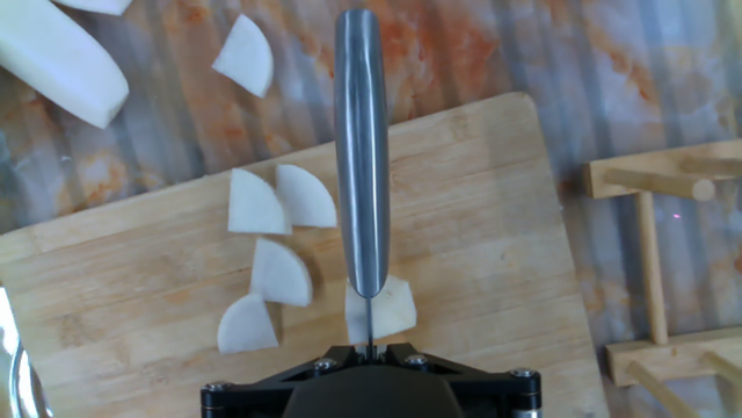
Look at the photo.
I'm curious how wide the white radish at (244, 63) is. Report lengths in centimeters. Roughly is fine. 3
